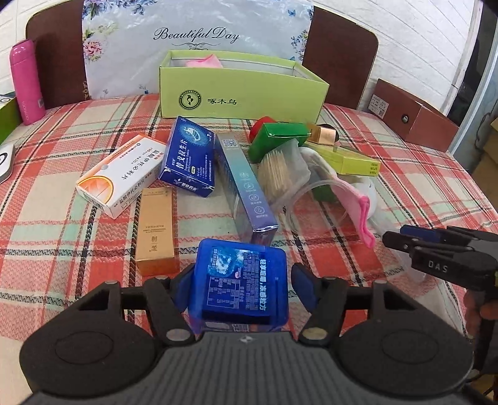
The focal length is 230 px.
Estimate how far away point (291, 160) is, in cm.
22.7
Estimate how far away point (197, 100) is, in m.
0.325
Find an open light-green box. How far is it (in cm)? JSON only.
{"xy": [242, 87], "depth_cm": 32.4}
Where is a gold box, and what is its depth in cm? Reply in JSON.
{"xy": [155, 230], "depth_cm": 17.8}
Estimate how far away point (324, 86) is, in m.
0.339
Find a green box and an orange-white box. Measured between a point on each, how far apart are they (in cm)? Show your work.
Green box: at (277, 137), depth: about 24.6 cm
Orange-white box: at (121, 174), depth: about 21.9 cm
Offset across the image: about 17.3 cm
Depth offset = 24.6 - 21.9 = 2.7 cm
Distance = sqrt(offset across the image^2 + depth offset^2) = sqrt(17.3^2 + 2.7^2) = 17.5 cm
